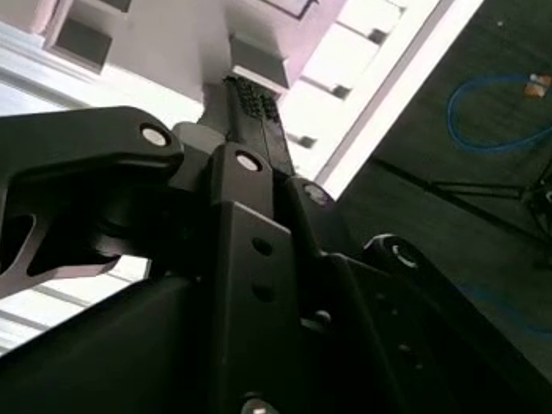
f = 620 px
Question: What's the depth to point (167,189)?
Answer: I'd estimate 4.4 inches.

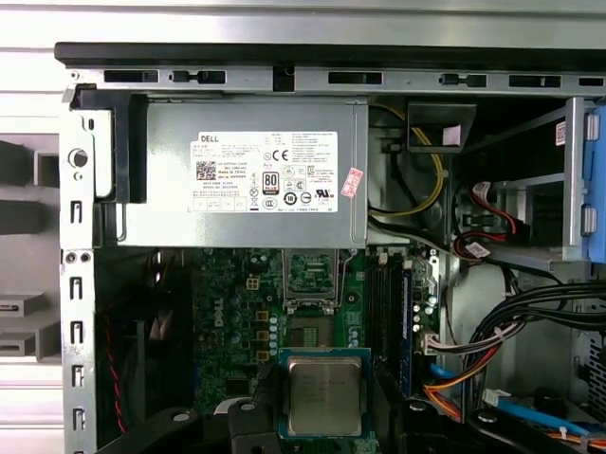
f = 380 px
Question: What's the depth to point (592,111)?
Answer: I'd estimate 7.7 inches.

